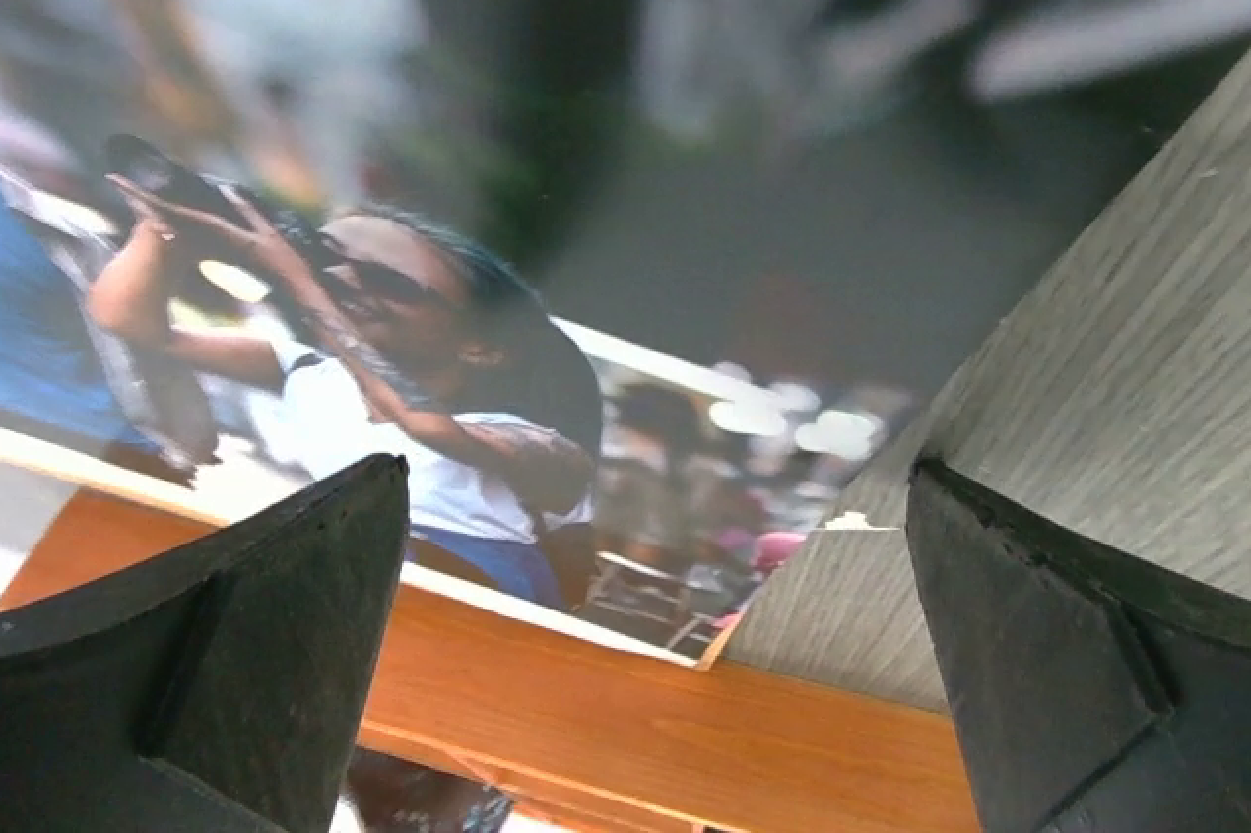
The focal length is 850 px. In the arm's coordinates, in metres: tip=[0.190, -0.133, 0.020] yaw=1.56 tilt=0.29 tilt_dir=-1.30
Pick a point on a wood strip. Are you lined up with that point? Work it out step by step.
Wood strip: at (737, 749)
Spot straight below the gripper: (667, 436)
Gap right in the image ≈ 0.028 m
Gap up in the image ≈ -0.153 m
Image right, in the arm's axes = (cos(yaw), sin(yaw)) = (cos(1.56), sin(1.56)) = (0.011, 1.000)
Image up, in the arm's axes = (-sin(yaw), cos(yaw)) = (-1.000, 0.011)
Move = gap right × image right + gap up × image up = 0.028 × (0.011, 1.000) + (-0.153) × (-1.000, 0.011) = (0.153, 0.026) m
Goal = tip + move = (0.190, -0.133) + (0.153, 0.026) = (0.343, -0.107) m
Distance to move = √(0.153² + 0.026²) = 0.155 m
Lined up (within 0.02 m)? 0.155 ≥ 0.02, so no
